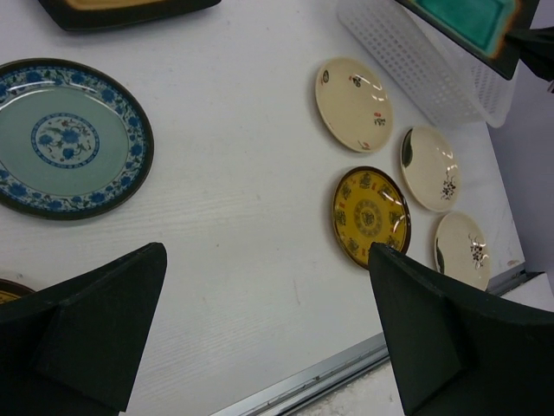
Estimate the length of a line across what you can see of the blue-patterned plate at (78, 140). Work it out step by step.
Physical size ~ 14.6 cm
Edges: (77, 63), (77, 218)
Apparent size = 218 - 63 = 155 px
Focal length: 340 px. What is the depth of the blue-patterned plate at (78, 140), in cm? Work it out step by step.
Distance from the camera = focal length * physical size / apparent size = 340 * 14.6 / 155 = 32.0 cm
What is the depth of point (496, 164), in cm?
70.8
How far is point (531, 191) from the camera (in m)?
0.702
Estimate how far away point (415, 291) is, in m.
0.099
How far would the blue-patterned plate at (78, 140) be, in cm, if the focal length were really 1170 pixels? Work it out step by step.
Distance from the camera = focal length * physical size / apparent size = 1170 * 14.6 / 155 = 110.2 cm
